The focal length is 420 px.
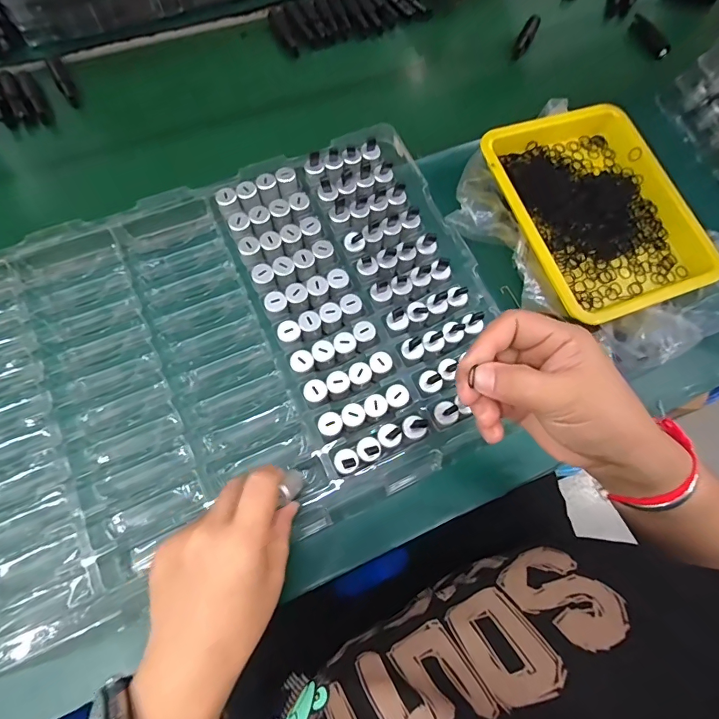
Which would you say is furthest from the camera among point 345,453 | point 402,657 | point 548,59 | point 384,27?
point 548,59

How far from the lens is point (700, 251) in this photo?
1.325 ft

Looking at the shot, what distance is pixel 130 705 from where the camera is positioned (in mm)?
210

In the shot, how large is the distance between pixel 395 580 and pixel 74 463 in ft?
1.164

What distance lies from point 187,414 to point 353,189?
0.262 m

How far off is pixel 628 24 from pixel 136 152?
0.686m

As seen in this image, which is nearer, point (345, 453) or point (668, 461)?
point (668, 461)

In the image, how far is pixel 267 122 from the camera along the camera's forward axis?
0.620 metres

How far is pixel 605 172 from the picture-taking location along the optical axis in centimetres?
44.7

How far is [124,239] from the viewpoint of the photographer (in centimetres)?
39.6

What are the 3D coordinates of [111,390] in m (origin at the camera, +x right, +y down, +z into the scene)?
(-0.212, 0.026, 0.357)

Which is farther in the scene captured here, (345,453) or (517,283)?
(517,283)

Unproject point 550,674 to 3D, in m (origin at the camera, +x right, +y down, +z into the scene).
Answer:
(0.088, 0.145, 0.188)

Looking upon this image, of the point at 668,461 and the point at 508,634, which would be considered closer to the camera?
the point at 508,634

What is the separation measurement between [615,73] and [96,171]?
709 millimetres

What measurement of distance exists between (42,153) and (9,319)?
0.798 feet

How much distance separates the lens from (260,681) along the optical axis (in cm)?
41.6

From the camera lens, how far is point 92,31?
0.507 meters

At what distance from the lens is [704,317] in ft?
1.258

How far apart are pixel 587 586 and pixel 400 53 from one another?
65.3 centimetres

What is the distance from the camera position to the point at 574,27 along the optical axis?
2.020ft

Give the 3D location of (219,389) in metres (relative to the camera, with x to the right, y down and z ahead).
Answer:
(-0.123, 0.027, 0.366)

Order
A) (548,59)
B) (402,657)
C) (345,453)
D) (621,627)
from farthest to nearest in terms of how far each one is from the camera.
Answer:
(548,59)
(345,453)
(402,657)
(621,627)
